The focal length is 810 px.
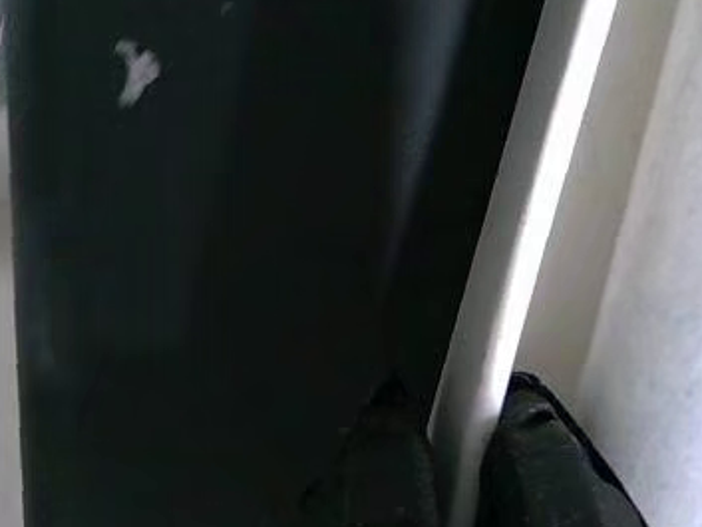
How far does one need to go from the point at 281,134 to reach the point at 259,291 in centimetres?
2.2

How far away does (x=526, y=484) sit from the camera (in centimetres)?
7.0

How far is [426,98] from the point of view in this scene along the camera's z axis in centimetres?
10.7

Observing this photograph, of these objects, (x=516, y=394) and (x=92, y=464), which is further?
(x=92, y=464)

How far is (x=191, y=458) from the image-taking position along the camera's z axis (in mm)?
119

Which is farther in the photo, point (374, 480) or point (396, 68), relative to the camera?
point (396, 68)

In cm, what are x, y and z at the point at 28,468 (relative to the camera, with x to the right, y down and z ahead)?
(-4.9, 3.2, 12.4)

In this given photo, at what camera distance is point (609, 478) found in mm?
75

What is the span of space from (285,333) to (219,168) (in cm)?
2.5

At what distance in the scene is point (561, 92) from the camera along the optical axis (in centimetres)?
8.4

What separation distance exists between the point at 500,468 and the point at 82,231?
7.0 centimetres

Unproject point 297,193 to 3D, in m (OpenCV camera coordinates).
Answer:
(-0.007, -0.009, 0.112)

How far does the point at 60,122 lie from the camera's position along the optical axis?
112 millimetres

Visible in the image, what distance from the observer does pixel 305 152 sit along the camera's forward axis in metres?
0.11

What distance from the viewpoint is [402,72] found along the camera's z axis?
10.7 centimetres

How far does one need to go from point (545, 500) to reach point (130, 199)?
73mm

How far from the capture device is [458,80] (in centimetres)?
10.5

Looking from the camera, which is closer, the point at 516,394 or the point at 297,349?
the point at 516,394

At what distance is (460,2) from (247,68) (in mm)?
29

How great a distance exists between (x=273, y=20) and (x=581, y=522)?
7.4cm

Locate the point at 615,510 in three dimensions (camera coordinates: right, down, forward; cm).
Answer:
(2.3, 2.2, 6.9)
